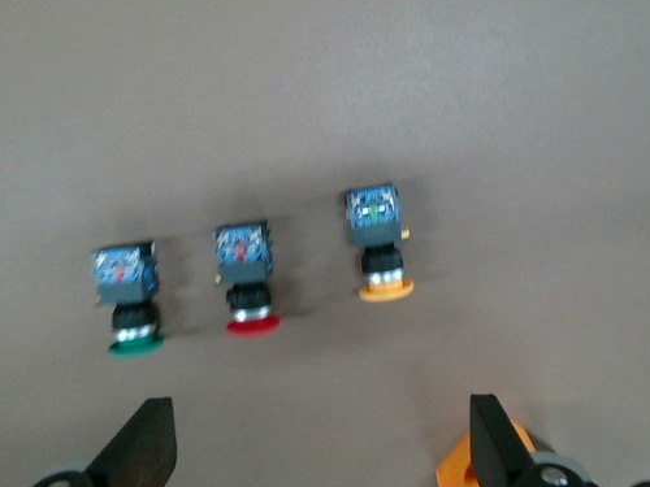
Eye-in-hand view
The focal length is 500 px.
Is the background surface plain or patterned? Plain, without a pattern
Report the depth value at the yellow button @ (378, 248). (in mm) 354 mm
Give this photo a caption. Push buttons on a plain grey surface
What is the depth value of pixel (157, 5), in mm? 348 mm
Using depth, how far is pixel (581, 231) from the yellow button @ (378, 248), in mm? 151 mm
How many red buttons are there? There is one red button.
